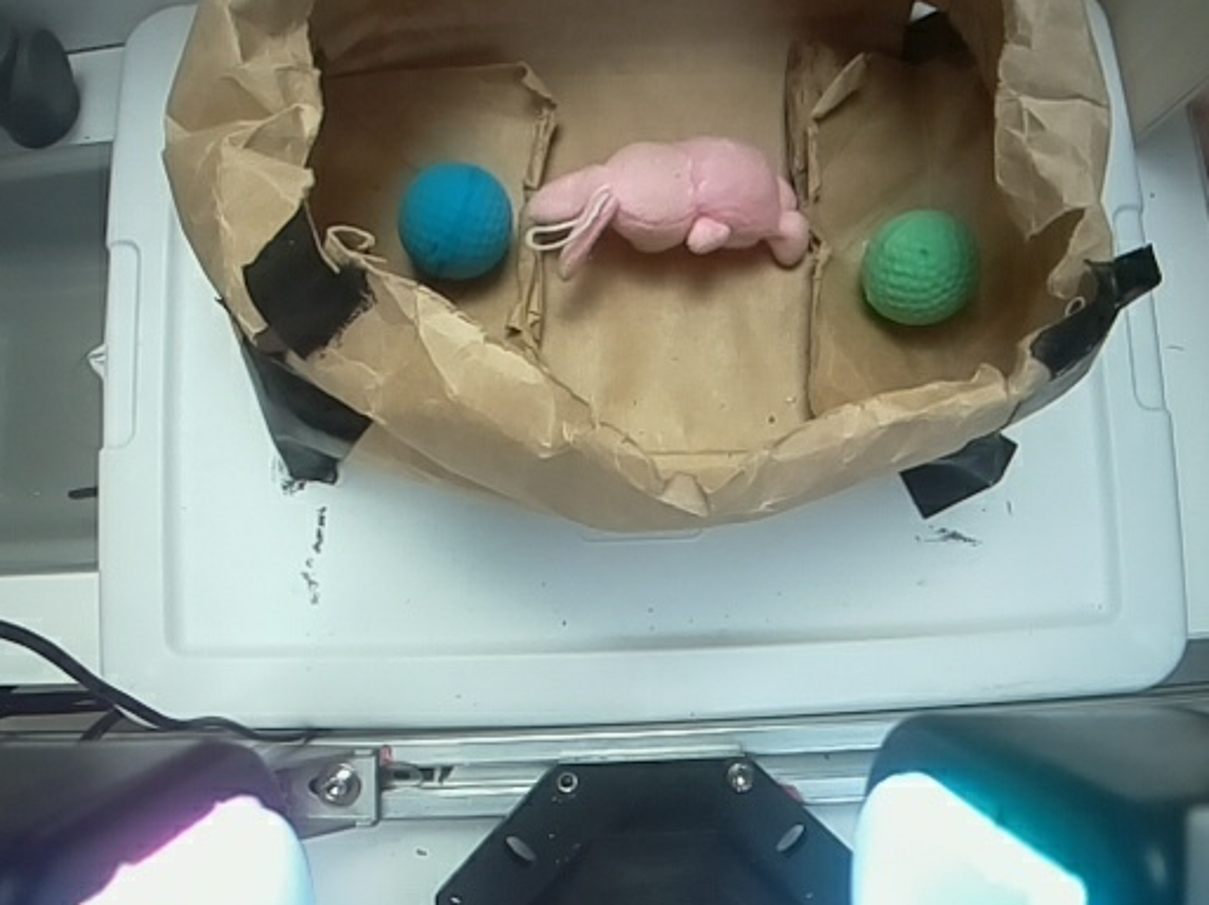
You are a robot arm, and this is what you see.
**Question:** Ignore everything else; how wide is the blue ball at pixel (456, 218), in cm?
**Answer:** 4.0 cm

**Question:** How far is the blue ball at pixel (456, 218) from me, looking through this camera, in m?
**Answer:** 0.269 m

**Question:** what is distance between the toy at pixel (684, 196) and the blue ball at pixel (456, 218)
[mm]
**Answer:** 79 mm

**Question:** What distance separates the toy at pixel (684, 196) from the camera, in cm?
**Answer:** 26.4 cm

